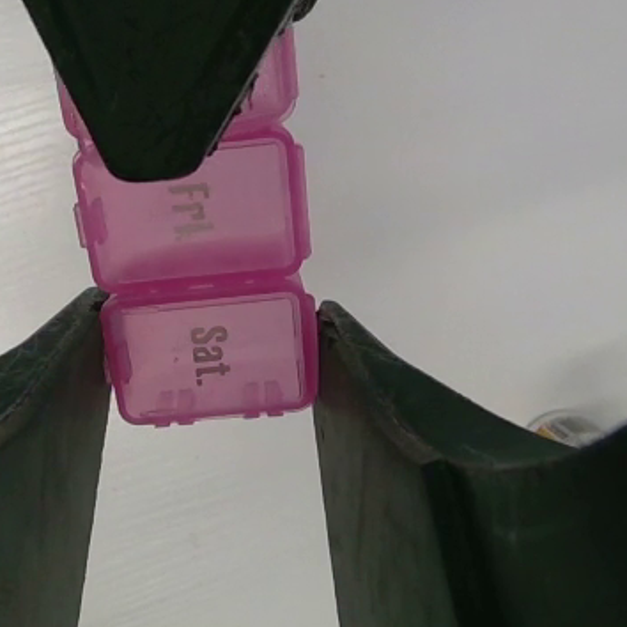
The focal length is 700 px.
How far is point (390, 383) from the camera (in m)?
0.10
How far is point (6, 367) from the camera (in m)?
0.10
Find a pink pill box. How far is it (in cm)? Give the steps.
Location: (208, 351)
Opposite edges: (109, 364), (315, 343)
Apparent size = sqrt((315 - 109)^2 + (364 - 343)^2) = 207 px
True size: about 3.8 cm
Depth = focal length * true size / apparent size = 700 * 3.8 / 207 = 12.9 cm
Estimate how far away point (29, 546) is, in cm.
8.5
